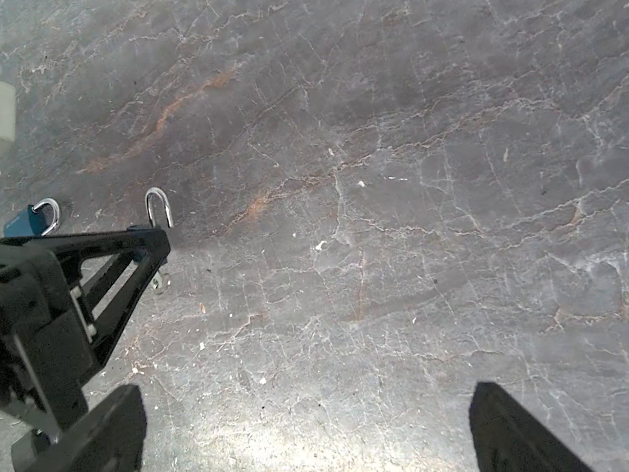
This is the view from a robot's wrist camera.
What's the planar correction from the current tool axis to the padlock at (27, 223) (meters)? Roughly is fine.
left: 0.24, then down: 0.07
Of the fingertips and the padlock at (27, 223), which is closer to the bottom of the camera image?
the fingertips
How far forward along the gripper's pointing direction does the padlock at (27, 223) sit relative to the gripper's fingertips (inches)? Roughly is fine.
9
